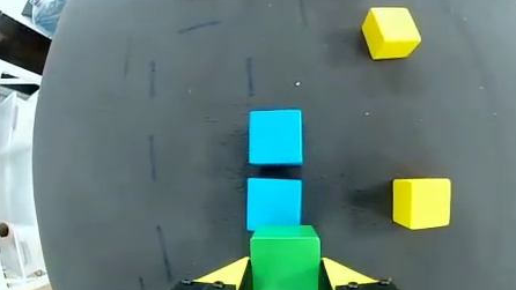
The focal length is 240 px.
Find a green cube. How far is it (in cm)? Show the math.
Position in the image: (285, 259)
Edge pixels: (250, 262), (321, 262)
Apparent size = 321 - 250 = 71 px
True size ≈ 3.0 cm
Distance = focal length * true size / apparent size = 240 * 3.0 / 71 = 10.1 cm
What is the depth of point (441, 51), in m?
0.159
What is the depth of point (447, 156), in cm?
15.6
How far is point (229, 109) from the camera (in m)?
0.167
